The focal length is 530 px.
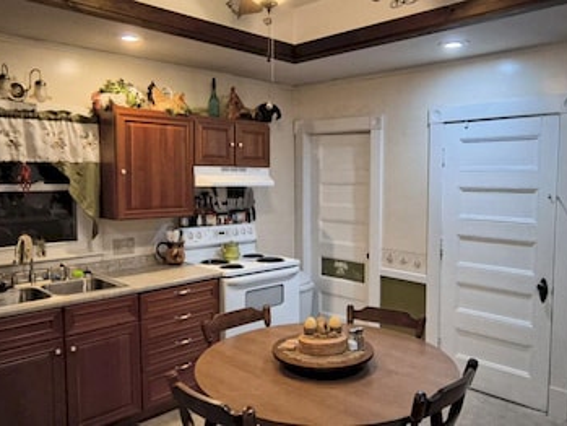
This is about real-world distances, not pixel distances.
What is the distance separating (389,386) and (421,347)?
48 cm

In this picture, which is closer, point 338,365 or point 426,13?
point 338,365

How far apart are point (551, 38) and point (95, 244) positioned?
3145 millimetres

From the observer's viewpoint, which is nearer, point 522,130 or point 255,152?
point 522,130

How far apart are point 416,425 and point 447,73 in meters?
2.67

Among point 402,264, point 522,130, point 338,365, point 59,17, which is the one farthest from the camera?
point 402,264

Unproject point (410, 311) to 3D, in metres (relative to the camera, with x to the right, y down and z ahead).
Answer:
(0.98, 0.76, 4.01)

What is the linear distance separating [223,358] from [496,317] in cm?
215

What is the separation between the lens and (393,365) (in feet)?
6.92

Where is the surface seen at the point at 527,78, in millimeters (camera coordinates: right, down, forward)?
(1542, -847, 3260)

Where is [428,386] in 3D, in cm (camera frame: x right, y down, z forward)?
(53, 63, 191)

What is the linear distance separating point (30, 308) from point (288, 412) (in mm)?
1679

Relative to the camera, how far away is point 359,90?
4.18 m

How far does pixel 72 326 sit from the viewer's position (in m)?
2.91

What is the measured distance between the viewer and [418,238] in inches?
153

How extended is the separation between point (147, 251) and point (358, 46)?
2057 mm

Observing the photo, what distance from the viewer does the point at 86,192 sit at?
3.45 meters

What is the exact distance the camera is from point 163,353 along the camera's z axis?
329 centimetres

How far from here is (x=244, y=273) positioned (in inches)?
144

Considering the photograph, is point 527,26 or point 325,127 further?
point 325,127

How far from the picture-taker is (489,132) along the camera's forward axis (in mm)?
3411

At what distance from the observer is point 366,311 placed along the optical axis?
9.07ft

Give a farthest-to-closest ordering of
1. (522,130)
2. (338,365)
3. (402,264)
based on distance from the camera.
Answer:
(402,264), (522,130), (338,365)
